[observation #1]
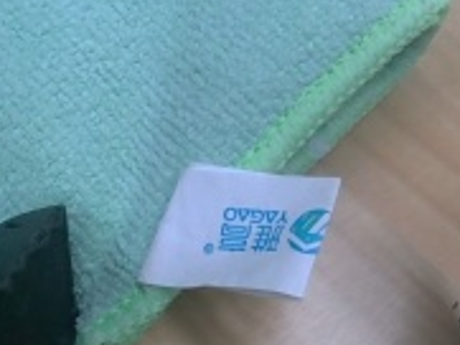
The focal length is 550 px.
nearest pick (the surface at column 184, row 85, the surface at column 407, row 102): the surface at column 184, row 85
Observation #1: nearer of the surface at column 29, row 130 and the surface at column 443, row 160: the surface at column 29, row 130
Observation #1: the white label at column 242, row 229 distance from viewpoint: 8.5 centimeters
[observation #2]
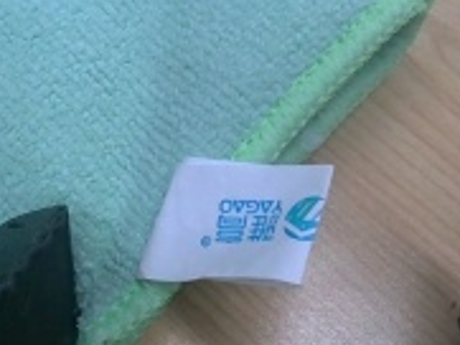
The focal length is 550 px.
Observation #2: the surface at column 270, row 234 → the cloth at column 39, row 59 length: 5.3 centimeters
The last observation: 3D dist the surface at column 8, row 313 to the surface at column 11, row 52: 5.5 centimeters
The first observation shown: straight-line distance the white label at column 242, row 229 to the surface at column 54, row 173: 3.4 centimeters
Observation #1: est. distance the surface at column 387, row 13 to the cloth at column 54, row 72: 5.9 centimeters
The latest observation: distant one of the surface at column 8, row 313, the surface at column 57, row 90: the surface at column 57, row 90
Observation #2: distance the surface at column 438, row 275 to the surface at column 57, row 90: 8.1 centimeters
